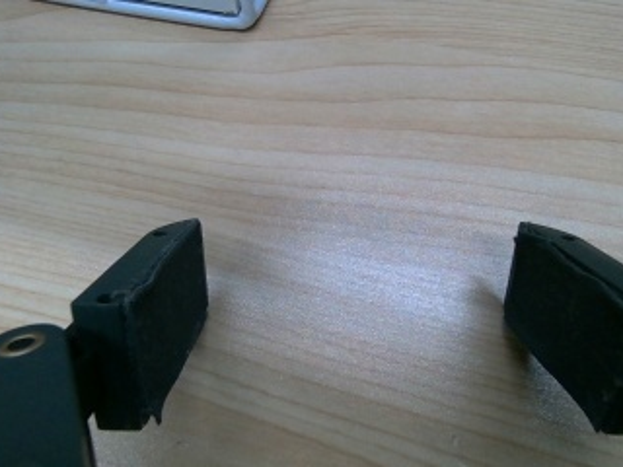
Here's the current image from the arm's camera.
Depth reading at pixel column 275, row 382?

10.2 centimeters

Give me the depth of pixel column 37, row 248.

12.1 centimeters

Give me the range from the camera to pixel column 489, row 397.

9.8 centimeters

